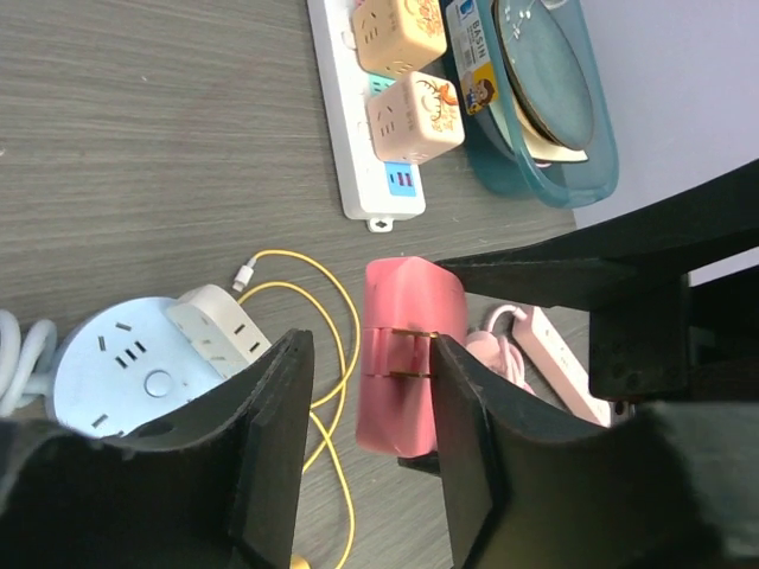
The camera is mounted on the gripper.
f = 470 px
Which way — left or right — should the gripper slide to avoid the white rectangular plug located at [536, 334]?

left

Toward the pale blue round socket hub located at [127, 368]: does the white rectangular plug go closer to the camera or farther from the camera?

closer

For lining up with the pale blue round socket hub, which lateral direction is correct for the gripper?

left

